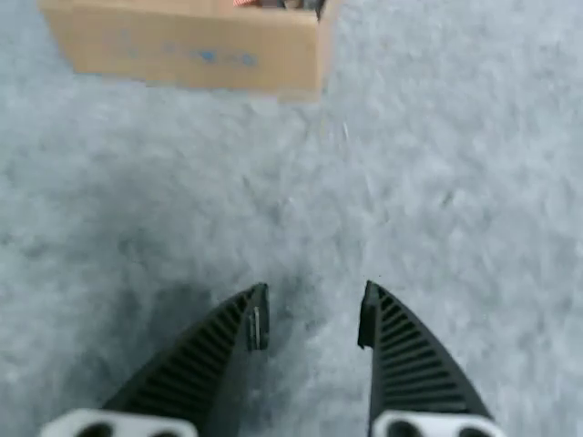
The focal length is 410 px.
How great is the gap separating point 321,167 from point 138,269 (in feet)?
0.325

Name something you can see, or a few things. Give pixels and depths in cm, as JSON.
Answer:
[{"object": "box", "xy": [182, 45], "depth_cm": 21.6}]

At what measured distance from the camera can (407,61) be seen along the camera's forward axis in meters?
0.244

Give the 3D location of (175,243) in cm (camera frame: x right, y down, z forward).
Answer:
(-5.9, 1.1, 19.1)

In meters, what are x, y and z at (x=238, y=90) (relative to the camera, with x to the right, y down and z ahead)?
(-0.037, -0.075, 0.238)

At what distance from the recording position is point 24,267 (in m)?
0.189

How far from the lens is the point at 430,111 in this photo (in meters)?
0.223

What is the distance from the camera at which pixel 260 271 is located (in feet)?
0.595

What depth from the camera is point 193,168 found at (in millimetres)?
212

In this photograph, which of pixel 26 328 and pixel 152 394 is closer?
pixel 152 394

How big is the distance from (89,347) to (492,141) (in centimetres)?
21.0

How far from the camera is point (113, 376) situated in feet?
0.534

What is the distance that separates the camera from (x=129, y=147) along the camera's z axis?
0.221 metres

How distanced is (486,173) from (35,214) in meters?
0.222

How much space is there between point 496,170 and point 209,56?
15.8cm

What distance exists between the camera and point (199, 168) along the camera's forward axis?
0.212m

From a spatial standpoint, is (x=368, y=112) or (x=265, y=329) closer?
(x=265, y=329)

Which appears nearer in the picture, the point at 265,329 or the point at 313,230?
the point at 265,329
